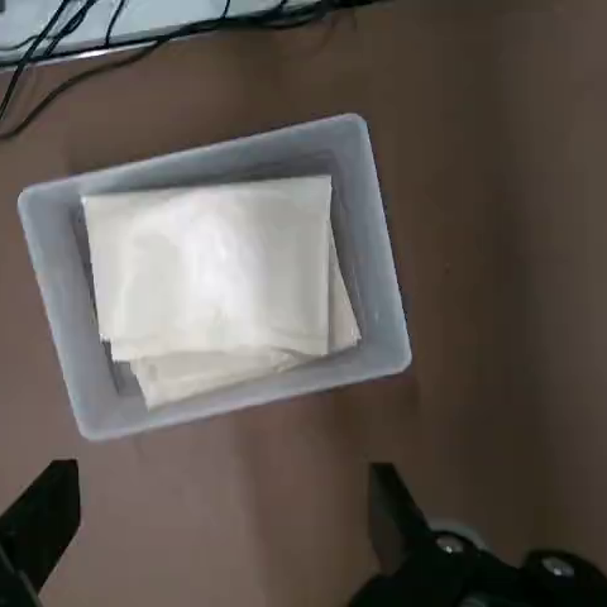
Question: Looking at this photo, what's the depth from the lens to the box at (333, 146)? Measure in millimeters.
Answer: around 525 mm

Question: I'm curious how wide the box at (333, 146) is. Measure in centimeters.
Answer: around 33.2 cm

